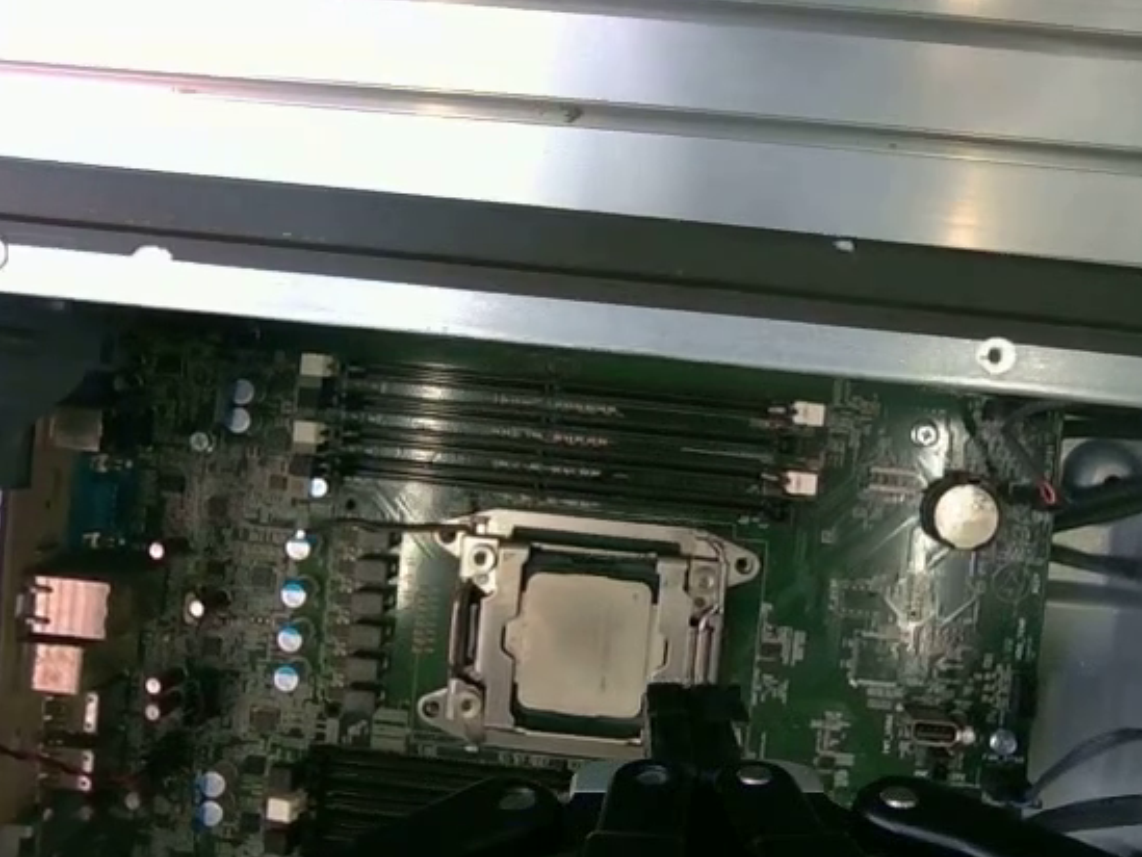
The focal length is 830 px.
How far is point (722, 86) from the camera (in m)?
0.288
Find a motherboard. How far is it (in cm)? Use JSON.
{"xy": [398, 570], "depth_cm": 26.5}
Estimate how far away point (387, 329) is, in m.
0.114
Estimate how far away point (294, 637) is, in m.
0.257
